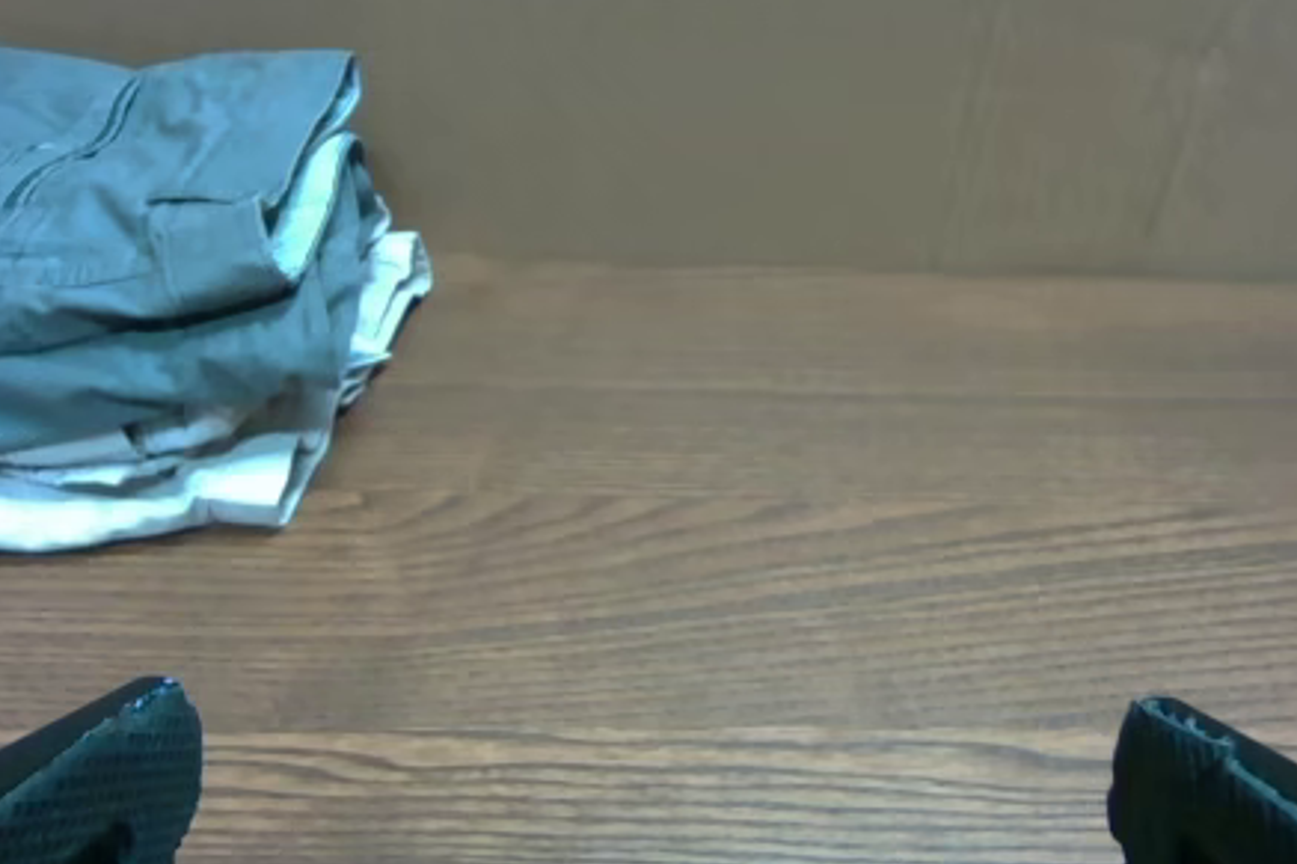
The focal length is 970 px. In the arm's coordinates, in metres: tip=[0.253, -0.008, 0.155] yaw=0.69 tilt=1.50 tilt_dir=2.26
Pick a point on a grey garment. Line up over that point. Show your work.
Grey garment: at (1, 286)
Spot straight below the gripper: below the picture
Offset right in the picture ≈ -0.229 m
Offset up in the picture ≈ 0.244 m
Picture right, in the arm's axes = (cos(yaw), sin(yaw)) = (cos(0.69), sin(0.69)) = (0.771, 0.637)
Picture up, in the arm's axes = (-sin(yaw), cos(yaw)) = (-0.637, 0.771)
Move = offset right * picture right + offset up * picture up = -0.229 * (0.771, 0.637) + 0.244 * (-0.637, 0.771) = (-0.332, 0.042) m
Target = tip + move = (0.253, -0.008) + (-0.332, 0.042) = (-0.079, 0.034) m
Length of the move = sqrt((-0.332)^2 + 0.042^2) = 0.335 m
Already lined up (within 0.02 m)? 0.335 >= 0.02, so no
